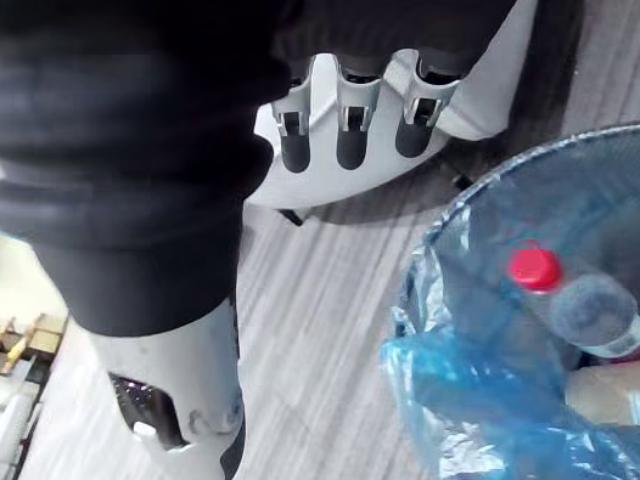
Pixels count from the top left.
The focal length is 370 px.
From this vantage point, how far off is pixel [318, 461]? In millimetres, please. 617
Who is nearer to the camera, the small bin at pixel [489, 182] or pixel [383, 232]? small bin at pixel [489, 182]
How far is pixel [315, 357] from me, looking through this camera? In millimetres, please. 739
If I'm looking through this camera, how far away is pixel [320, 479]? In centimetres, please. 59.4
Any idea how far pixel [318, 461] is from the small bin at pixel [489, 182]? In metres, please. 0.554
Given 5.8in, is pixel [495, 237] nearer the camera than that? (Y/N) N
